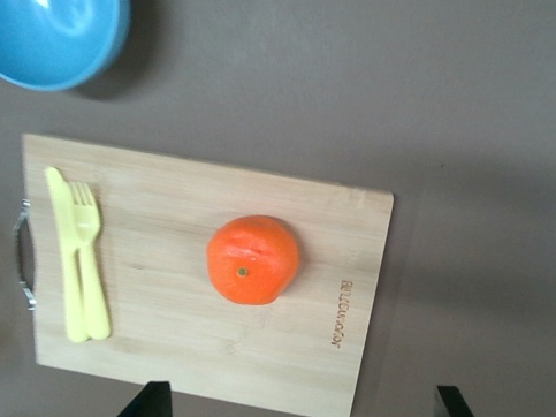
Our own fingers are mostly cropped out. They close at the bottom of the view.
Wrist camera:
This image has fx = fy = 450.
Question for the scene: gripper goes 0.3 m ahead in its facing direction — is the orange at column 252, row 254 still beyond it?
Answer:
Nope.
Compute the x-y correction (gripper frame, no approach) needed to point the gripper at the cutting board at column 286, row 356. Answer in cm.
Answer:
3.5 to the left; 7.4 down
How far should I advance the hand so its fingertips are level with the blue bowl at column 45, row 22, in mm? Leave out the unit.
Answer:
211
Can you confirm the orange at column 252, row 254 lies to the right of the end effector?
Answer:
Nope.
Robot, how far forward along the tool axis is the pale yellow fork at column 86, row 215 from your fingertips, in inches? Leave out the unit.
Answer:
9.6
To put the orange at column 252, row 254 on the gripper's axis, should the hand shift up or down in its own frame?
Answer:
up
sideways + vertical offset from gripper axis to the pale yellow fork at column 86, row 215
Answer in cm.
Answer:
21.2 to the left; 6.4 up
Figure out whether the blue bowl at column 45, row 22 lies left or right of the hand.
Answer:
left
